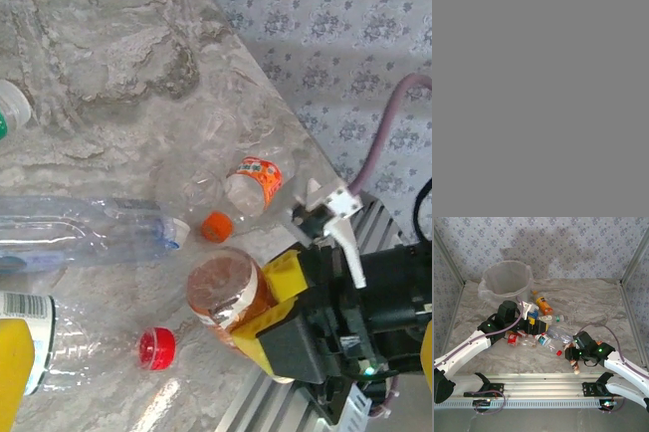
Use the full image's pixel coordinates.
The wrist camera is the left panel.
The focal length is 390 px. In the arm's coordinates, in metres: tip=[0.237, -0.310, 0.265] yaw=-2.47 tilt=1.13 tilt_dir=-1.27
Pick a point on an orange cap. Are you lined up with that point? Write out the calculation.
Orange cap: pixel (216, 227)
Going straight down, the gripper lands at: (2, 401)
Gap right in the picture ≈ 0.154 m
Gap up in the picture ≈ 0.168 m
Picture right, in the arm's axes = (cos(yaw), sin(yaw)) = (cos(-2.47), sin(-2.47)) = (-0.783, -0.622)
Picture up, in the arm's axes = (-sin(yaw), cos(yaw)) = (0.622, -0.783)
Move = gap right × picture right + gap up × picture up = 0.154 × (-0.783, -0.622) + 0.168 × (0.622, -0.783) = (-0.016, -0.227) m
New position = tip + move = (0.237, -0.310) + (-0.016, -0.227) = (0.221, -0.537) m
Length of the move = √((-0.016)² + (-0.227)²) = 0.228 m
Lined up (within 0.02 m)? 0.228 ≥ 0.02, so no
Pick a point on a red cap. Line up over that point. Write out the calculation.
Red cap: pixel (157, 348)
Going straight down, the gripper lands at: (2, 401)
Gap right in the picture ≈ 0.091 m
Gap up in the picture ≈ 0.039 m
Picture right, in the arm's axes = (cos(yaw), sin(yaw)) = (cos(-2.47), sin(-2.47)) = (-0.783, -0.622)
Picture up, in the arm's axes = (-sin(yaw), cos(yaw)) = (0.622, -0.783)
Move = gap right × picture right + gap up × picture up = 0.091 × (-0.783, -0.622) + 0.039 × (0.622, -0.783) = (-0.047, -0.087) m
New position = tip + move = (0.237, -0.310) + (-0.047, -0.087) = (0.190, -0.397) m
Length of the move = √((-0.047)² + (-0.087)²) = 0.099 m
Lined up before moving (within 0.02 m)? 0.099 ≥ 0.02, so no
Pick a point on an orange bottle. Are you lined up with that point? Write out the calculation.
Orange bottle: pixel (226, 298)
Going straight down, the gripper lands at: (2, 401)
Gap right in the picture ≈ 0.105 m
Gap up in the picture ≈ 0.062 m
Picture right, in the arm's axes = (cos(yaw), sin(yaw)) = (cos(-2.47), sin(-2.47)) = (-0.783, -0.622)
Picture up, in the arm's axes = (-sin(yaw), cos(yaw)) = (0.622, -0.783)
Move = gap right × picture right + gap up × picture up = 0.105 × (-0.783, -0.622) + 0.062 × (0.622, -0.783) = (-0.044, -0.114) m
New position = tip + move = (0.237, -0.310) + (-0.044, -0.114) = (0.193, -0.424) m
Length of the move = √((-0.044)² + (-0.114)²) = 0.122 m
Lined up (within 0.02 m)? 0.122 ≥ 0.02, so no
